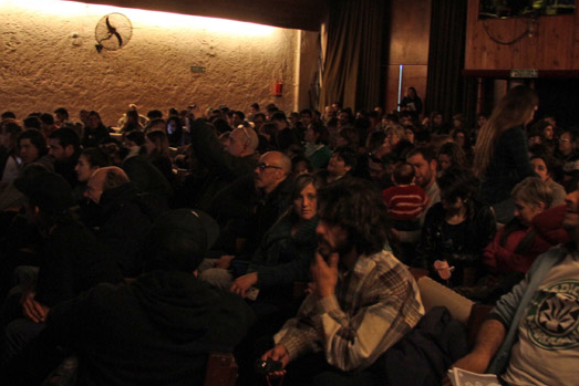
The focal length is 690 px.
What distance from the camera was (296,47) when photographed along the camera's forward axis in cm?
1797

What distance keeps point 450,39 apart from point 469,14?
213 cm

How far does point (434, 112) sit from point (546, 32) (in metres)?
2.80

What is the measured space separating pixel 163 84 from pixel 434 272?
13.0 metres

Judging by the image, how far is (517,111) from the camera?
14.6 feet

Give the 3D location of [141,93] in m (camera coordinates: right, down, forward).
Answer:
(-3.34, -2.24, 15.52)

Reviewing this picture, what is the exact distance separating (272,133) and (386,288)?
605 centimetres

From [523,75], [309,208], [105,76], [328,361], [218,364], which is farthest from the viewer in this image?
[105,76]

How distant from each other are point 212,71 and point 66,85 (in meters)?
3.50

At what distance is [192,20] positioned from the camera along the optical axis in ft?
52.2

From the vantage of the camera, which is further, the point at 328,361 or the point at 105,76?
the point at 105,76

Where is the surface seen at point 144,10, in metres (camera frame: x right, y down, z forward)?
(-3.15, -3.97, 15.00)

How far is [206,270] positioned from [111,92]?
12.0m

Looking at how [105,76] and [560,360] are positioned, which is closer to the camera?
[560,360]

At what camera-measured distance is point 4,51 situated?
45.4 feet

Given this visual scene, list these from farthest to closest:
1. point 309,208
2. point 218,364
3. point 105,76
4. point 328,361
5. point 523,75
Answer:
point 105,76 > point 523,75 > point 309,208 > point 328,361 > point 218,364

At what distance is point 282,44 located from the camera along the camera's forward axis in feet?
57.9

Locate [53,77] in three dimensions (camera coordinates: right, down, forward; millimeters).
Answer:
(-4932, -2407, 14418)

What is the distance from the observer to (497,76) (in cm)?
1138

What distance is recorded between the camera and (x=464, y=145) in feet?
29.8

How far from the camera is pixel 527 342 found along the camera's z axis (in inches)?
89.3

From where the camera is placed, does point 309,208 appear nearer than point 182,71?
Yes

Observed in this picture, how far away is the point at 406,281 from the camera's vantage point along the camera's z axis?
2501 mm
